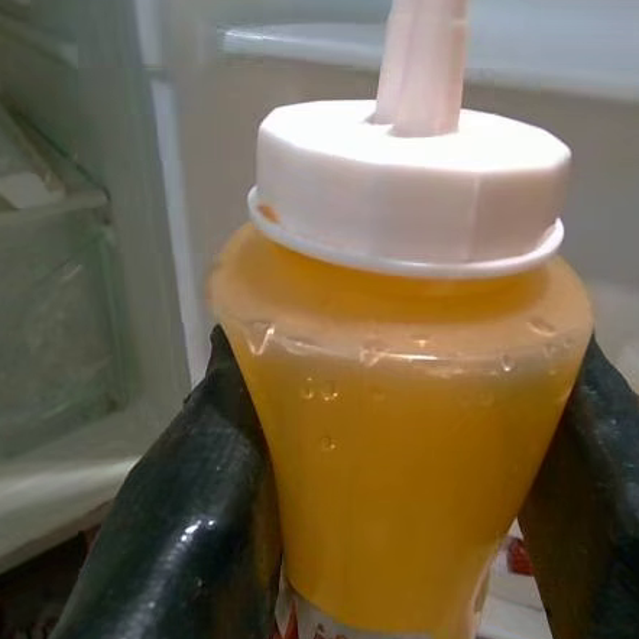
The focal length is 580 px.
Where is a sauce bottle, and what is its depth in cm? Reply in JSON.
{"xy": [399, 307], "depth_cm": 5.9}
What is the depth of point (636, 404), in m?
0.066
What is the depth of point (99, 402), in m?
0.513
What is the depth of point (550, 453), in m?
0.073
